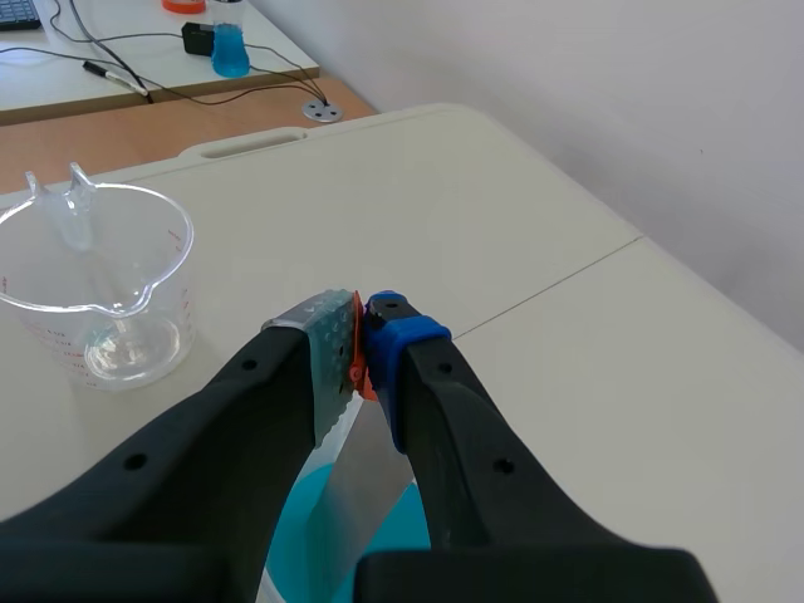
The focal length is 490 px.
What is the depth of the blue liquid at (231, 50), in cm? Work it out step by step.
Actual span ≈ 5.6 cm
Opposite edges: (214, 50), (245, 50)
Span in pixels = 245 - 214 = 31 px
Depth = focal length × actual span / span in pixels = 490 × 5.6 / 31 = 88.5 cm
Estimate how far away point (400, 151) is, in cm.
48.3
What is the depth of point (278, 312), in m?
0.334
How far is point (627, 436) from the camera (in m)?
0.316
